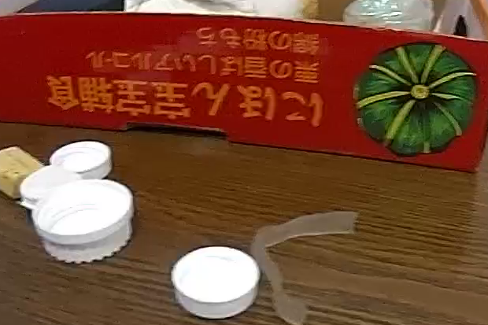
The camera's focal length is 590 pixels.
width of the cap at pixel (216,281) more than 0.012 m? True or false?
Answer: true
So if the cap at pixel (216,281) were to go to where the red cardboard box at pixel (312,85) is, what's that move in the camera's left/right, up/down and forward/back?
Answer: right: 0.044 m / up: 0.085 m / forward: 0.073 m
